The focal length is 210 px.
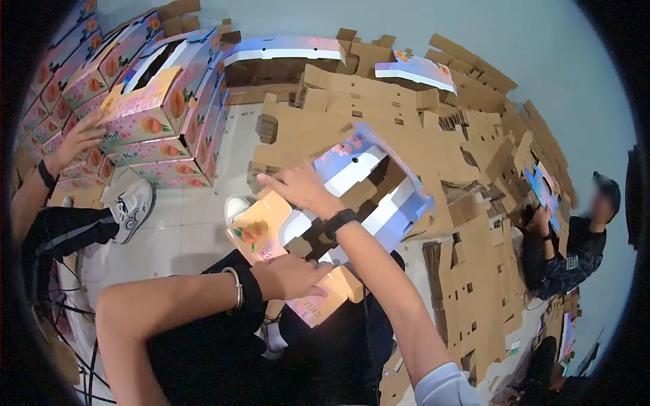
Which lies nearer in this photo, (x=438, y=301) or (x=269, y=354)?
(x=269, y=354)

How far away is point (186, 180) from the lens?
536mm

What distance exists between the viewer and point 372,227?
0.429 metres

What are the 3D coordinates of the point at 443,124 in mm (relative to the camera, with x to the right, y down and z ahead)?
(654, -413, 967)

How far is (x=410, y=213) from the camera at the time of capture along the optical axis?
444 millimetres

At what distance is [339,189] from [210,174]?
429 mm

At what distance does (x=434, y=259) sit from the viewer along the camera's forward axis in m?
0.609

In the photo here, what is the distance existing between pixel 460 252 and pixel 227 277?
0.763 meters

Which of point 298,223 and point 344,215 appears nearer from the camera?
point 344,215

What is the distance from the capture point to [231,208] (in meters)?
0.543

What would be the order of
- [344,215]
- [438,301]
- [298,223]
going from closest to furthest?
[344,215], [298,223], [438,301]

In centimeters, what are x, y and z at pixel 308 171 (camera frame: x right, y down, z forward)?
(-3.3, -5.1, 39.1)

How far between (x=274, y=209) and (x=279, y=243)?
0.062 metres

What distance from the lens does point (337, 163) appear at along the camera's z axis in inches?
17.44

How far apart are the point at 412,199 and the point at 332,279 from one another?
0.256 m

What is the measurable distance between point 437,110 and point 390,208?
0.567 m

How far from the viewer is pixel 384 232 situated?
435 millimetres

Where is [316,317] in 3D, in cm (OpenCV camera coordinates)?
(-1.9, 22.3, 34.1)

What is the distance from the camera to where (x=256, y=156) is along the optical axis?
0.538 m

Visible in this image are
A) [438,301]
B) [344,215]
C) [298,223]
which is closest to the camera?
[344,215]

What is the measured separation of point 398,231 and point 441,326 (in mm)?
456

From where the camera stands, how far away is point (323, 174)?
0.428 meters
